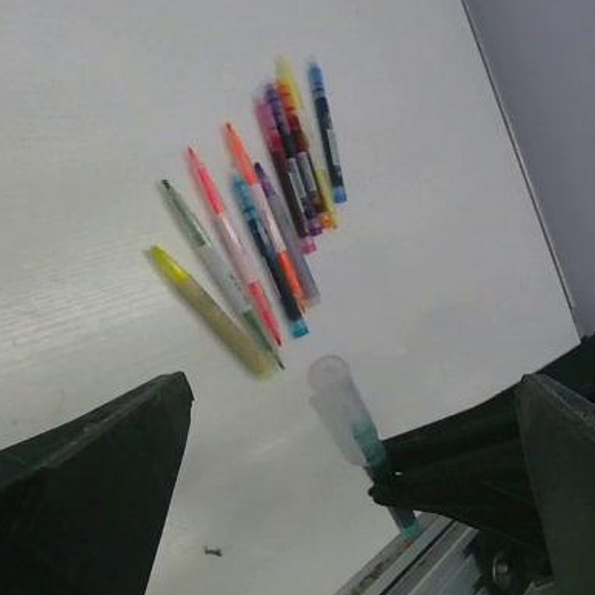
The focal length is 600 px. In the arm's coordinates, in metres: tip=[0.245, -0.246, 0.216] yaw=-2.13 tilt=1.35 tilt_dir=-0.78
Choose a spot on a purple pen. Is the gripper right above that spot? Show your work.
Purple pen: at (274, 199)
Spot straight below the gripper: (60, 464)
Gap right in the picture ≈ 0.104 m
Gap up in the picture ≈ 0.187 m
Picture right, in the arm's axes = (cos(yaw), sin(yaw)) = (cos(-2.13), sin(-2.13)) = (-0.531, -0.848)
Picture up, in the arm's axes = (-sin(yaw), cos(yaw)) = (0.848, -0.531)
Move = gap right × picture right + gap up × picture up = 0.104 × (-0.531, -0.848) + 0.187 × (0.848, -0.531) = (0.103, -0.187) m
Target = tip + move = (0.245, -0.246) + (0.103, -0.187) = (0.348, -0.433) m
Length of the move = √(0.103² + (-0.187)²) = 0.213 m
Lined up (within 0.02 m)? 0.213 ≥ 0.02, so no
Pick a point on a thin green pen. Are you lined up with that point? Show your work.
Thin green pen: at (220, 268)
Spot straight below the gripper: (60, 464)
Gap right in the picture ≈ 0.070 m
Gap up in the picture ≈ 0.124 m
Picture right, in the arm's axes = (cos(yaw), sin(yaw)) = (cos(-2.13), sin(-2.13)) = (-0.531, -0.848)
Picture up, in the arm's axes = (-sin(yaw), cos(yaw)) = (0.848, -0.531)
Move = gap right × picture right + gap up × picture up = 0.070 × (-0.531, -0.848) + 0.124 × (0.848, -0.531) = (0.068, -0.125) m
Target = tip + move = (0.245, -0.246) + (0.068, -0.125) = (0.313, -0.371) m
Length of the move = √(0.068² + (-0.125)²) = 0.142 m
Lined up (within 0.02 m)? 0.142 ≥ 0.02, so no
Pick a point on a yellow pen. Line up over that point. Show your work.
Yellow pen: at (237, 340)
Spot straight below the gripper: (60, 464)
Gap right in the picture ≈ 0.089 m
Gap up in the picture ≈ 0.083 m
Picture right, in the arm's axes = (cos(yaw), sin(yaw)) = (cos(-2.13), sin(-2.13)) = (-0.531, -0.848)
Picture up, in the arm's axes = (-sin(yaw), cos(yaw)) = (0.848, -0.531)
Move = gap right × picture right + gap up × picture up = 0.089 × (-0.531, -0.848) + 0.083 × (0.848, -0.531) = (0.023, -0.120) m
Target = tip + move = (0.245, -0.246) + (0.023, -0.120) = (0.268, -0.366) m
Length of the move = √(0.023² + (-0.120)²) = 0.122 m
Lined up before moving (within 0.02 m)? 0.122 ≥ 0.02, so no
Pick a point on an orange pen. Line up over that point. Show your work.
Orange pen: at (243, 163)
Spot straight below the gripper: (60, 464)
Gap right in the picture ≈ 0.078 m
Gap up in the picture ≈ 0.203 m
Picture right, in the arm's axes = (cos(yaw), sin(yaw)) = (cos(-2.13), sin(-2.13)) = (-0.531, -0.848)
Picture up, in the arm's axes = (-sin(yaw), cos(yaw)) = (0.848, -0.531)
Move = gap right × picture right + gap up × picture up = 0.078 × (-0.531, -0.848) + 0.203 × (0.848, -0.531) = (0.131, -0.174) m
Target = tip + move = (0.245, -0.246) + (0.131, -0.174) = (0.376, -0.420) m
Length of the move = √(0.131² + (-0.174)²) = 0.218 m
Lined up before moving (within 0.02 m)? 0.218 ≥ 0.02, so no
